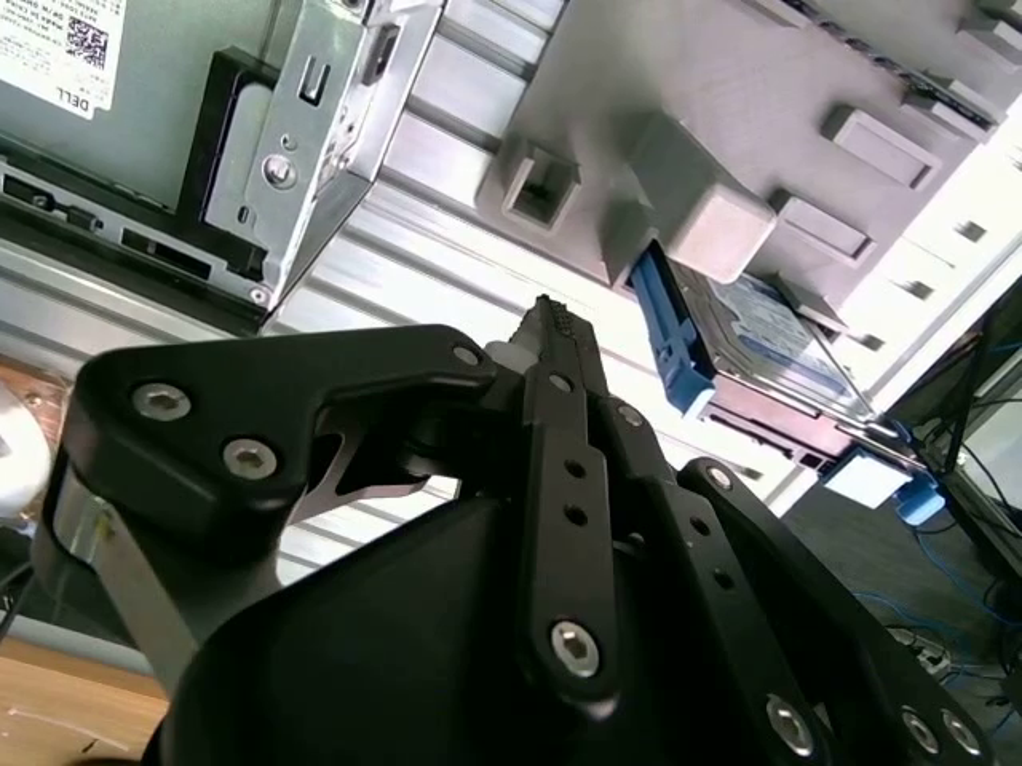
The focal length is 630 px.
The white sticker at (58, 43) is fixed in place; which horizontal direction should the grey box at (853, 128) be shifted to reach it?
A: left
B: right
A

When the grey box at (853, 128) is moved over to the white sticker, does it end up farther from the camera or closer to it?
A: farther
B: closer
B

